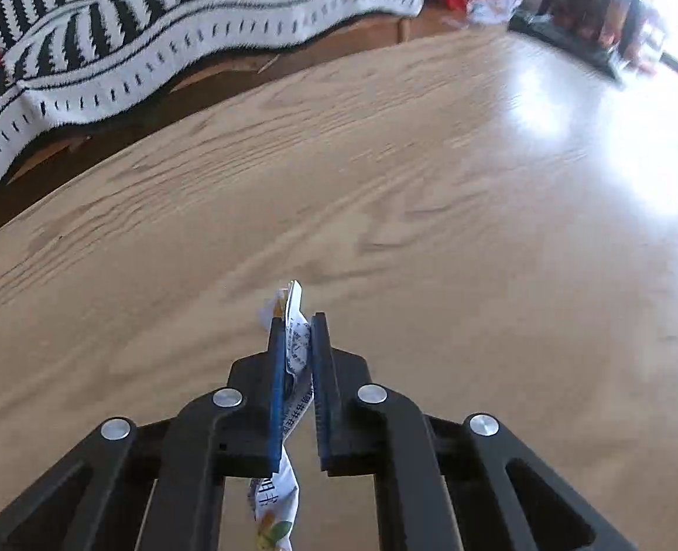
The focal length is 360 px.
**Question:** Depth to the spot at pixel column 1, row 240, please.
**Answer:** 21.8 centimeters

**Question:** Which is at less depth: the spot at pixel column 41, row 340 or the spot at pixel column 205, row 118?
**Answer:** The spot at pixel column 41, row 340

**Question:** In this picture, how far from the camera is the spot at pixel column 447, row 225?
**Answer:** 21.7 centimeters

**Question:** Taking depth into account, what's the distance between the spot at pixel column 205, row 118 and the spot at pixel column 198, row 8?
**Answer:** 49.7 centimeters

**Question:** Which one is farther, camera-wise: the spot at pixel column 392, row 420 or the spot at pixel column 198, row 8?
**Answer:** The spot at pixel column 198, row 8

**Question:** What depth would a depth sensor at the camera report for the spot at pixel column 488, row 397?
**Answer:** 16.2 centimeters

